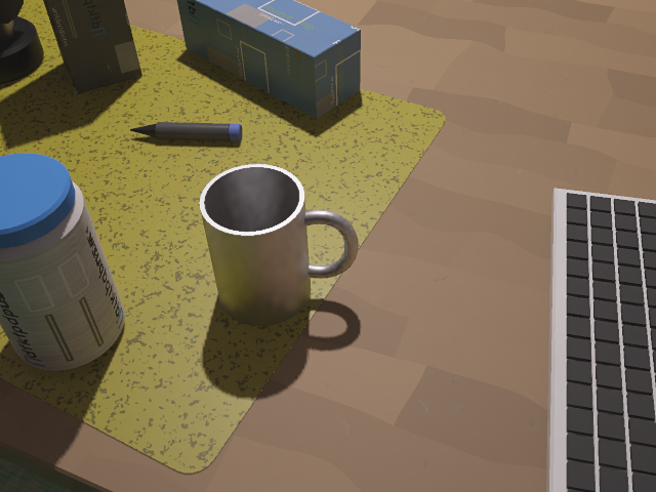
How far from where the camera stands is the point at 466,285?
0.563 m

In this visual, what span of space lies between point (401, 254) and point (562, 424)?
187mm

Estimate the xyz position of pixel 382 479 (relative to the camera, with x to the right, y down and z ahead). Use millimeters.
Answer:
(34, 146, 455)

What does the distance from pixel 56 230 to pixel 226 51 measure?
0.377 meters

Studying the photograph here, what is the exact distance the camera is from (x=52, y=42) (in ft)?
2.719

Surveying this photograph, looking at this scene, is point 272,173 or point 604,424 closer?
point 604,424

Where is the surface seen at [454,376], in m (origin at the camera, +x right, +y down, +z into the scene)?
(0.088, 0.091, 0.506)

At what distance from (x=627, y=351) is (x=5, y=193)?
0.416 metres

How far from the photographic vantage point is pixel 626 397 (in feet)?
1.555

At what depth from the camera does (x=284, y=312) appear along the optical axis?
1.755ft

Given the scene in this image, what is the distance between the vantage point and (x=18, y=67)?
0.768 metres

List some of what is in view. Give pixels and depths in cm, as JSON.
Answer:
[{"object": "mug", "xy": [270, 257], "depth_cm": 48.9}, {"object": "marker", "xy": [193, 131], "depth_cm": 68.4}, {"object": "box", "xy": [278, 48], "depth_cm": 69.4}]

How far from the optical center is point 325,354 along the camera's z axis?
522mm

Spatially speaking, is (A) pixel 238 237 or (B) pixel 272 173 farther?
(B) pixel 272 173

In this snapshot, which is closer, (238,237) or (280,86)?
(238,237)

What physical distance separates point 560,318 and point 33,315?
0.359 metres

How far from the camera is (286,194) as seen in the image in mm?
526

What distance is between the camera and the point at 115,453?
473mm
